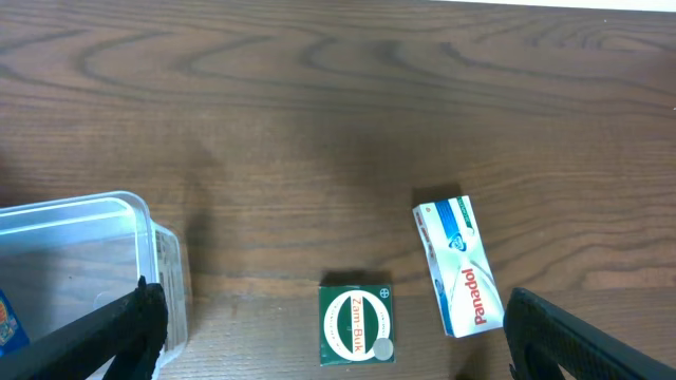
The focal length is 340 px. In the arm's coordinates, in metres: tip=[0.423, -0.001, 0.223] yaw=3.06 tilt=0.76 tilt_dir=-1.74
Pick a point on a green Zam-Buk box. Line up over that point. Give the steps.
Green Zam-Buk box: at (355, 306)
Going straight down, the gripper lands at: (316, 307)
Error right in the picture ≈ 0.032 m
Error up in the picture ≈ 0.001 m
Picture right, in the arm's axes = (cos(yaw), sin(yaw)) = (cos(3.06), sin(3.06)) = (-0.997, 0.082)
Picture up, in the arm's axes = (-sin(yaw), cos(yaw)) = (-0.082, -0.997)
Move = error right × picture right + error up × picture up = 0.032 × (-0.997, 0.082) + 0.001 × (-0.082, -0.997) = (-0.032, 0.002) m
Target = tip + move = (0.423, -0.001) + (-0.032, 0.002) = (0.391, 0.001) m
Distance to move = √((-0.032)² + 0.002²) = 0.032 m
Lined up to begin with (within 0.02 m)? 0.032 ≥ 0.02, so no
